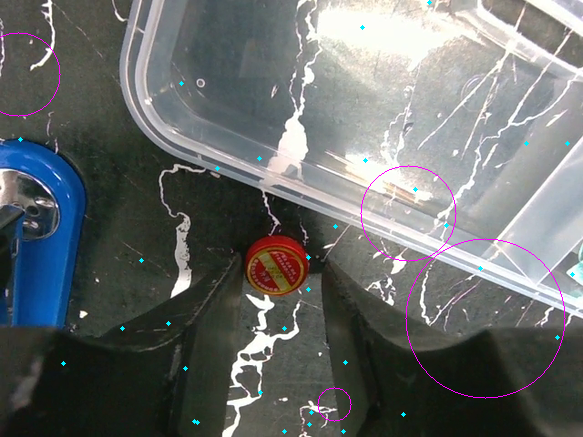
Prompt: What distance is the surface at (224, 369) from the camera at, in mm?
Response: 107 mm.

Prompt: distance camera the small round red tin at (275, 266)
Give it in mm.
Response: 141 mm.

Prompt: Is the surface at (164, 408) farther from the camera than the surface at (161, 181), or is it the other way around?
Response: The surface at (161, 181).

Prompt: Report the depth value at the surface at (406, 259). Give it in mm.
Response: 151 mm.

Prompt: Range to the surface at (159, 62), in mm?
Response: 113 mm.

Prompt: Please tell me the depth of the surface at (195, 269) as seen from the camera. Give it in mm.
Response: 151 mm.

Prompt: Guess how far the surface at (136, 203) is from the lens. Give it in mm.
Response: 136 mm.

